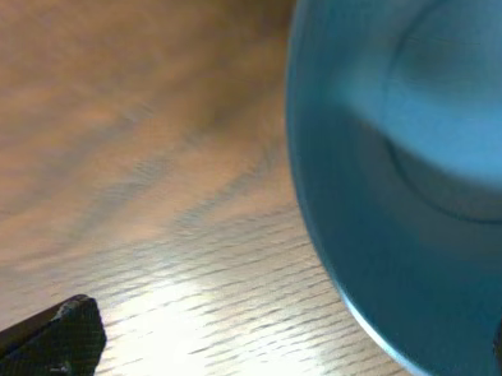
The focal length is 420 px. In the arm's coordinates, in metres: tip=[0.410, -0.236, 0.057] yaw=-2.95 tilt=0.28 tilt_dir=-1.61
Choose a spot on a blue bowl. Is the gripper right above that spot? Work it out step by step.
Blue bowl: at (496, 120)
Where the gripper would land: (281, 246)
Offset right in the picture ≈ 0.080 m
Offset up in the picture ≈ 0.049 m
Picture right, in the arm's axes = (cos(yaw), sin(yaw)) = (cos(-2.95), sin(-2.95)) = (-0.982, -0.190)
Picture up, in the arm's axes = (-sin(yaw), cos(yaw)) = (0.190, -0.982)
Move = offset right · picture right + offset up · picture up = 0.080 · (-0.982, -0.190) + 0.049 · (0.190, -0.982) = (-0.069, -0.063) m
Goal = tip + move = (0.410, -0.236) + (-0.069, -0.063) = (0.341, -0.299) m
Length of the move = √((-0.069)² + (-0.063)²) = 0.093 m
Lined up (within 0.02 m)? 0.093 ≥ 0.02, so no
